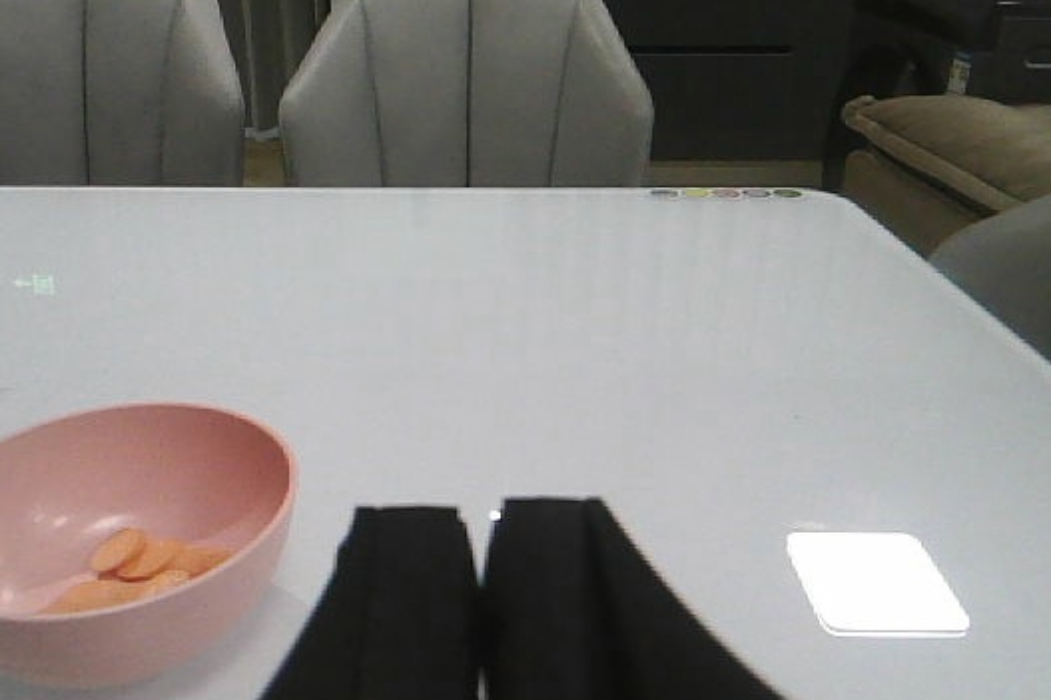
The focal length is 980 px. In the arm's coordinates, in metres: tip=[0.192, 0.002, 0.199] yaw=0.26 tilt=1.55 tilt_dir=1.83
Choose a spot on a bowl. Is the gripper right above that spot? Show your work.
Bowl: pixel (8, 529)
Going straight down, the gripper lands at: (481, 578)
Gap right in the image ≈ -0.187 m
Gap up in the image ≈ 0.228 m
Image right, in the arm's axes = (cos(yaw), sin(yaw)) = (cos(0.26), sin(0.26)) = (0.966, 0.257)
Image up, in the arm's axes = (-sin(yaw), cos(yaw)) = (-0.257, 0.966)
Move = gap right × image right + gap up × image up = -0.187 × (0.966, 0.257) + 0.228 × (-0.257, 0.966) = (-0.239, 0.172) m
Goal = tip + move = (0.192, 0.002) + (-0.239, 0.172) = (-0.047, 0.174) m
Distance to move = √((-0.239)² + 0.172²) = 0.294 m
Lined up (within 0.02 m)? 0.294 ≥ 0.02, so no
